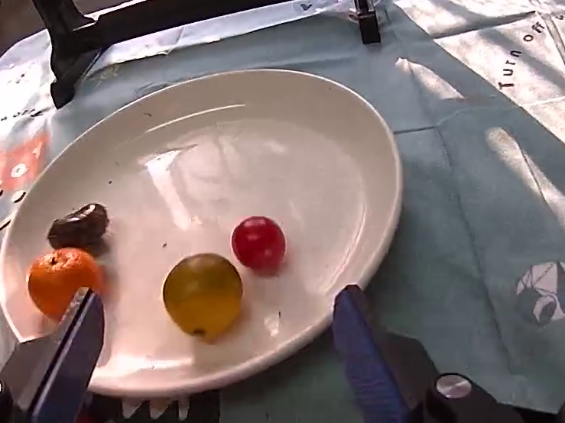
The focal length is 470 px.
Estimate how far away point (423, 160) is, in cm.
27.3
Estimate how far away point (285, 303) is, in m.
0.23
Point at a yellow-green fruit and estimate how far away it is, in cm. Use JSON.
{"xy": [204, 295], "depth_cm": 21.2}
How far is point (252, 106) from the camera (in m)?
0.35
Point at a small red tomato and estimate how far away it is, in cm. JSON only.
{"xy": [258, 242], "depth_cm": 23.8}
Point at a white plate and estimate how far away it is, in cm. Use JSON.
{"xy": [228, 137], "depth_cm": 34.8}
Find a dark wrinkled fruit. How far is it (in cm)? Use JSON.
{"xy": [78, 226], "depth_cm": 28.8}
